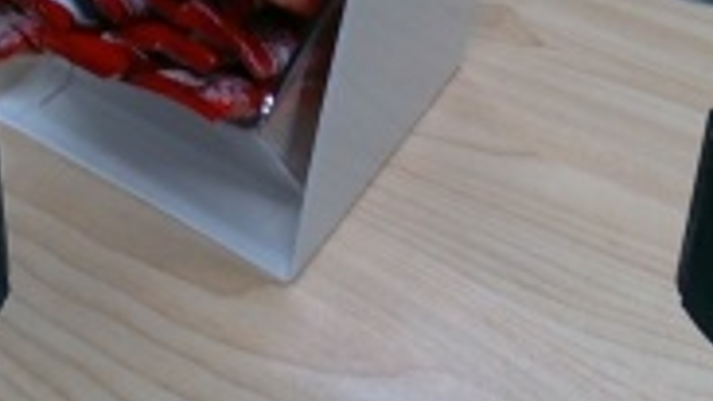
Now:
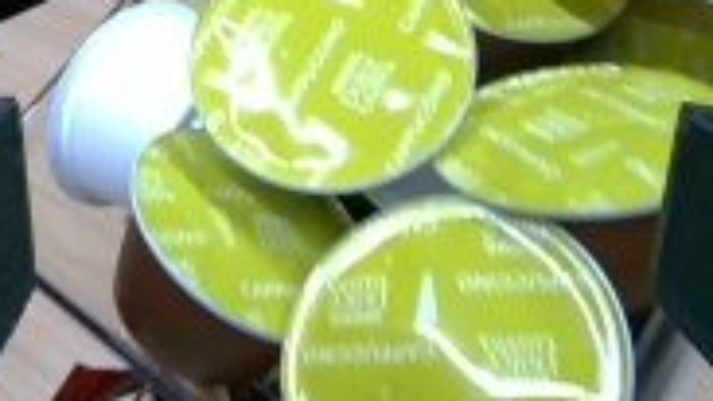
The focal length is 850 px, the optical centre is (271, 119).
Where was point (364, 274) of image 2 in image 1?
out of view
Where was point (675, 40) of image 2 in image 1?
out of view
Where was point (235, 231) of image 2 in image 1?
out of view
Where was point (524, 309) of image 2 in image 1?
out of view
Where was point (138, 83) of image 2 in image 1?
out of view
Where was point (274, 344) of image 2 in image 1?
out of view
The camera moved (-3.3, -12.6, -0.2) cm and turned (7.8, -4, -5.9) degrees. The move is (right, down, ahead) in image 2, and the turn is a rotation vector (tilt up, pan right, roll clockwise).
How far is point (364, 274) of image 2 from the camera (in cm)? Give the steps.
Match in image 1: out of view, so can't triangulate
Depth ≈ 13.9 cm
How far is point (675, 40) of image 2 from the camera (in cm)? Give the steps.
Match in image 1: out of view, so can't triangulate
Depth ≈ 18.6 cm
